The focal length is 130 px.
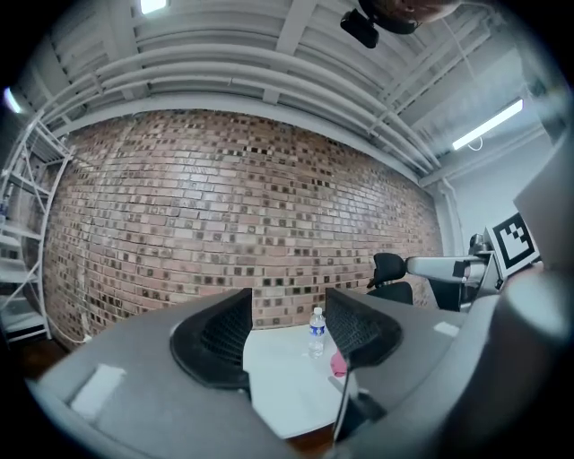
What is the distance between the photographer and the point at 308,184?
962 millimetres

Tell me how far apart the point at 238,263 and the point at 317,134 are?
131.1cm

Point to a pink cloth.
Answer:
(338,363)

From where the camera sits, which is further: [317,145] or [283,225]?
[317,145]

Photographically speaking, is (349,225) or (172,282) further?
(349,225)

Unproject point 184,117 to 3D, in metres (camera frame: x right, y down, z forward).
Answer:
(-0.843, -0.889, 0.753)

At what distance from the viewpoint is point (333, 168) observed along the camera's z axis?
3.561 feet

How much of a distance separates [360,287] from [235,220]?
3.301ft

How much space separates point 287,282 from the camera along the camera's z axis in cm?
76.4

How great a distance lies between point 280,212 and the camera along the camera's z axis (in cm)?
84.6

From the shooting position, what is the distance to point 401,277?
65.3cm

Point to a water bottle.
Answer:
[316, 330]

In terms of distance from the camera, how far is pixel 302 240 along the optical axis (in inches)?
33.52

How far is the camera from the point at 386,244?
43.75 inches

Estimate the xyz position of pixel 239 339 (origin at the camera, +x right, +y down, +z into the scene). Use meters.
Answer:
(-0.032, 0.076, 0.073)

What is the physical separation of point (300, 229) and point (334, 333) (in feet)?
2.594

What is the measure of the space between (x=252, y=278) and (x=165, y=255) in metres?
0.504

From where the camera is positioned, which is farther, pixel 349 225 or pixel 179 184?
pixel 349 225

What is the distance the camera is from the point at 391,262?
2.047 feet
